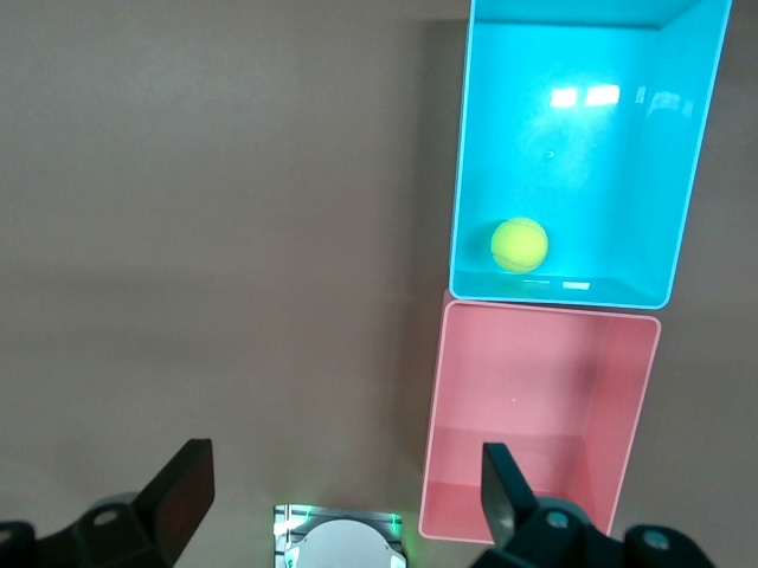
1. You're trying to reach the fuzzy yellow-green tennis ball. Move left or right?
Right
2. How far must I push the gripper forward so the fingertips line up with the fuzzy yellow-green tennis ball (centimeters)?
37.3 cm
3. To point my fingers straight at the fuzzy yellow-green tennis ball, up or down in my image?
Up
